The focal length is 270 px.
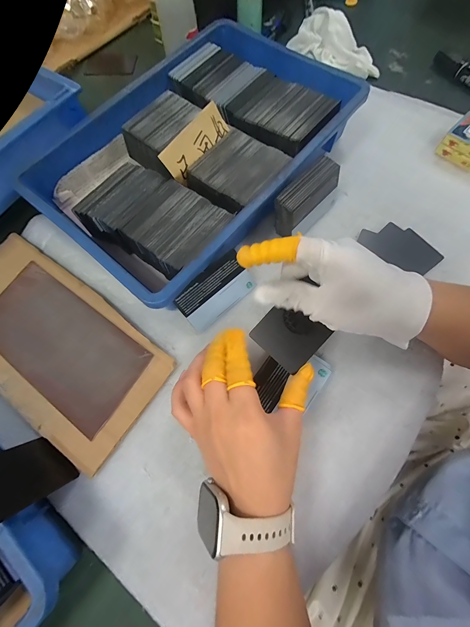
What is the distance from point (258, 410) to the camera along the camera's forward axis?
0.606 ft

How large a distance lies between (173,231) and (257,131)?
16.3 cm

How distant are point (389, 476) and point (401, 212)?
301 millimetres

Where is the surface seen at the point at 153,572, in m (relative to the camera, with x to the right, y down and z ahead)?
(-0.069, 0.219, 0.226)

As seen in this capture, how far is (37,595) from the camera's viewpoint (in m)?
0.181

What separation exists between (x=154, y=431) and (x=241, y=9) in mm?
610

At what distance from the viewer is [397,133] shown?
37.5 centimetres

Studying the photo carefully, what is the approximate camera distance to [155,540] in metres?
0.234

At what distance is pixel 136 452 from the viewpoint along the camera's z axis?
0.260m

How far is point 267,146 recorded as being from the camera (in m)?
0.305

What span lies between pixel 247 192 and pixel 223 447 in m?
0.246

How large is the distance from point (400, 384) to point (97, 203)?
370 millimetres

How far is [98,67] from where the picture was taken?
0.468m

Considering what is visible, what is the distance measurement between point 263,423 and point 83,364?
208mm

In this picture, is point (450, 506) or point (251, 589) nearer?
point (251, 589)

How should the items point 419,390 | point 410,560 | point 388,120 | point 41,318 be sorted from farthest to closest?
point 388,120
point 41,318
point 419,390
point 410,560

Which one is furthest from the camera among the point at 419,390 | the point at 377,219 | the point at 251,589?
the point at 377,219

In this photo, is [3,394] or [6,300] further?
[6,300]

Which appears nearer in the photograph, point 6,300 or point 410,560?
point 410,560

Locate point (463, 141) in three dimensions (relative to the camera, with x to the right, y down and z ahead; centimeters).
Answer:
(28.5, -21.4, 33.2)

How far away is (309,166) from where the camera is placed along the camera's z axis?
29.2 cm

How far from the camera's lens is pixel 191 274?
26.1cm

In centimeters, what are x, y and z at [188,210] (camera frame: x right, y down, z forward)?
(-4.9, -10.9, 28.3)
